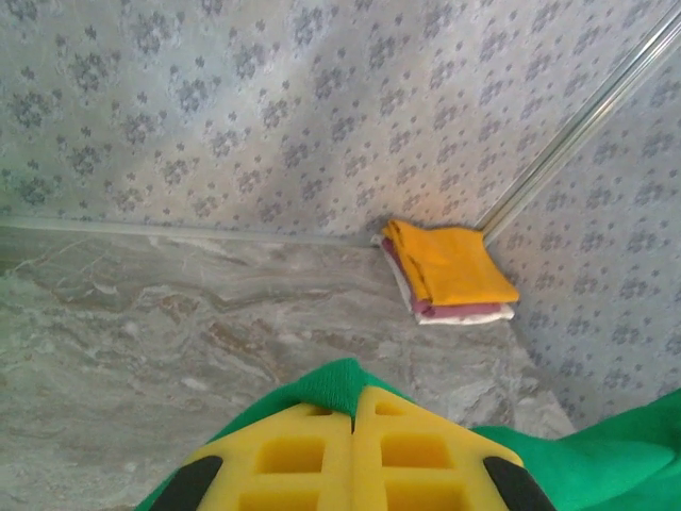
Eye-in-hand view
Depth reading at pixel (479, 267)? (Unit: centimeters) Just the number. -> 90.6
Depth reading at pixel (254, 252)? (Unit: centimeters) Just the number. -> 72.1
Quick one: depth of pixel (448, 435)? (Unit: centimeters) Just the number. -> 6.9
